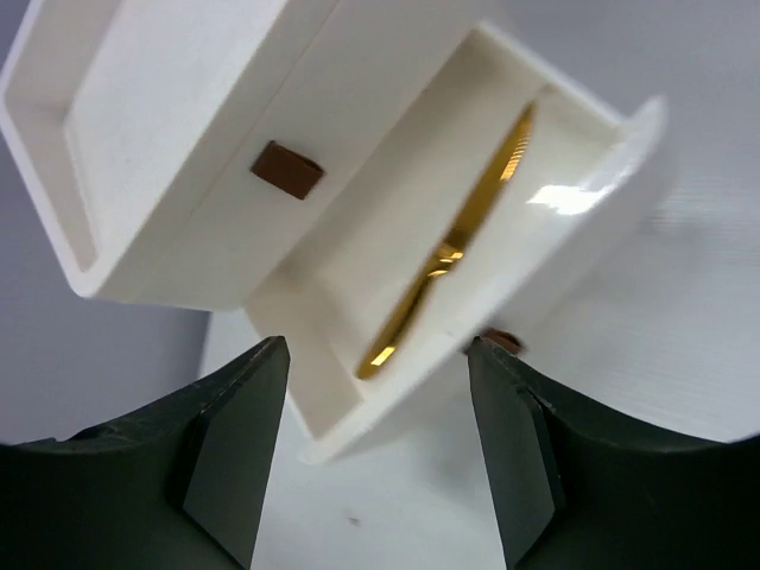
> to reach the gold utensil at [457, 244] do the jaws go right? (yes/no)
Yes
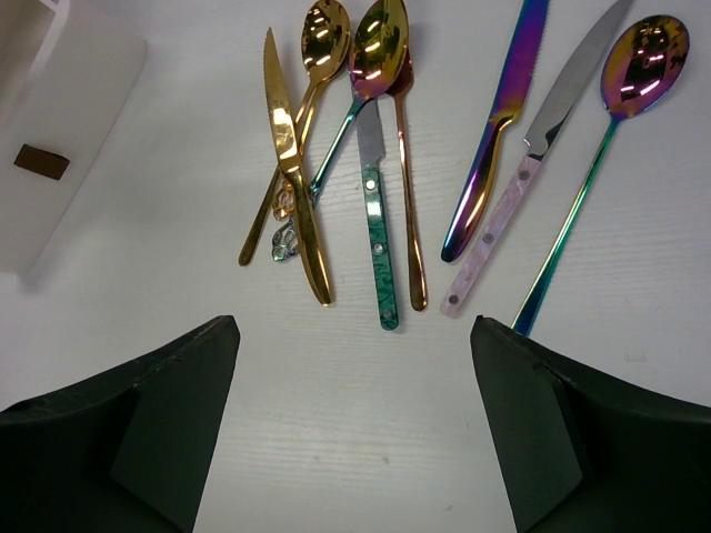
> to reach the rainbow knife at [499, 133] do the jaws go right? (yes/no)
Yes
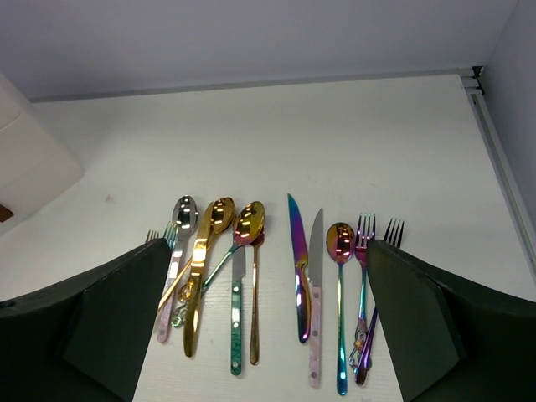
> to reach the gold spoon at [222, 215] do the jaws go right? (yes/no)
No
